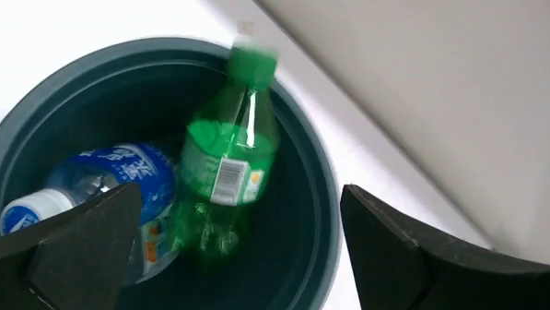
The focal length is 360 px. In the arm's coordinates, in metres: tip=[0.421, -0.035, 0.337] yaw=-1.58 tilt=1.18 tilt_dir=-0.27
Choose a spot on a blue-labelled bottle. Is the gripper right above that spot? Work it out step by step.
Blue-labelled bottle: at (150, 175)
Where the gripper would land: (151, 208)
Gap right in the picture ≈ -0.003 m
Gap up in the picture ≈ 0.022 m
Picture right, in the arm's axes = (cos(yaw), sin(yaw)) = (cos(-1.58), sin(-1.58)) = (-0.009, -1.000)
Picture up, in the arm's axes = (-sin(yaw), cos(yaw)) = (1.000, -0.009)
Move = gap right × picture right + gap up × picture up = -0.003 × (-0.009, -1.000) + 0.022 × (1.000, -0.009) = (0.022, 0.003) m
Target = tip + move = (0.421, -0.035) + (0.022, 0.003) = (0.443, -0.032) m
Distance to move = √(0.022² + 0.003²) = 0.022 m
Lined up (within 0.02 m)? 0.022 ≥ 0.02, so no
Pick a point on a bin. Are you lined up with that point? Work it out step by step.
Bin: at (325, 204)
Where the gripper would land: (151, 208)
Gap right in the picture ≈ 0.124 m
Gap up in the picture ≈ 0.005 m
Picture right, in the arm's axes = (cos(yaw), sin(yaw)) = (cos(-1.58), sin(-1.58)) = (-0.009, -1.000)
Picture up, in the arm's axes = (-sin(yaw), cos(yaw)) = (1.000, -0.009)
Move = gap right × picture right + gap up × picture up = 0.124 × (-0.009, -1.000) + 0.005 × (1.000, -0.009) = (0.004, -0.124) m
Target = tip + move = (0.421, -0.035) + (0.004, -0.124) = (0.425, -0.159) m
Distance to move = √(0.004² + (-0.124)²) = 0.124 m
Lined up (within 0.02 m)? 0.124 ≥ 0.02, so no
